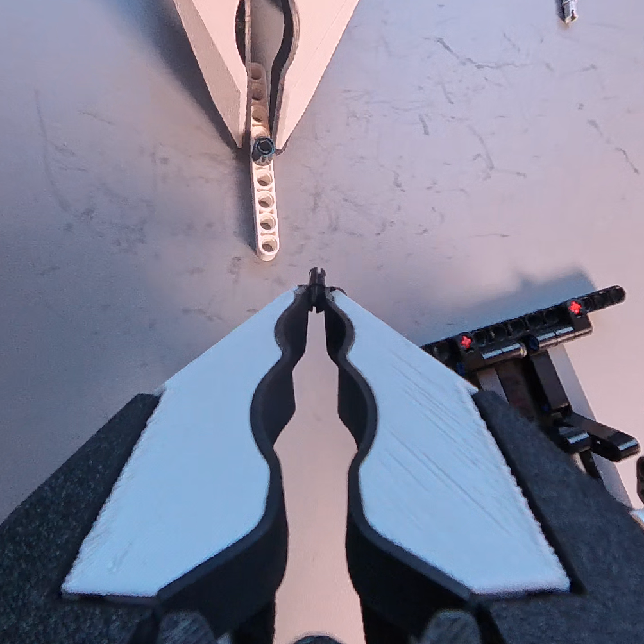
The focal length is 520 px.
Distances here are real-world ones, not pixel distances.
Input: Measure how far pixel 563,301 and pixel 276,208 are from each other. Round it.
Output: 4 inches.
Input: I want to know how far pixel 548,299 is from the camera. Round it.
Output: 8 inches.
Input: Measure the straight-line distance from pixel 378,251 to pixel 548,299. Round it.
Output: 3 inches.
Input: What's the depth to pixel 336,453? Round it.
Output: 7 inches.
Input: Figure out whether pixel 563,301 or pixel 78,364 is nearer the camera.
Output: Pixel 78,364.
